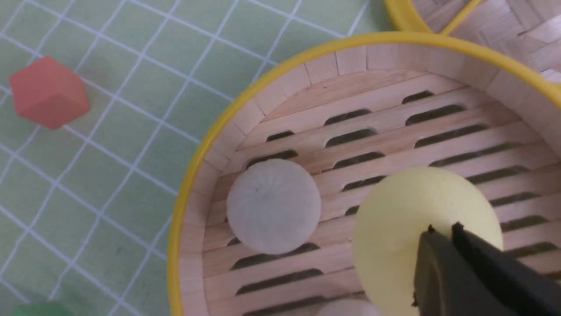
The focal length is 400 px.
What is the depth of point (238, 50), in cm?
30.9
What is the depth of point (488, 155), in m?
0.228
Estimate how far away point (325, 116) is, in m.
0.252
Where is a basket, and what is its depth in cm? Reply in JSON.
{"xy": [386, 102], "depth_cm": 24.7}
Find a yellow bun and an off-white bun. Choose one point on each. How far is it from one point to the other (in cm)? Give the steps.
Yellow bun: at (425, 196), depth ≈ 12.5 cm
Off-white bun: at (273, 202), depth ≈ 20.5 cm
Difference across the image ≈ 5.2 cm
Depth difference = 20.5 - 12.5 = 8.0 cm
Total distance = √(difference across the image² + depth difference²) = √(5.2² + 8.0²) = 9.5 cm
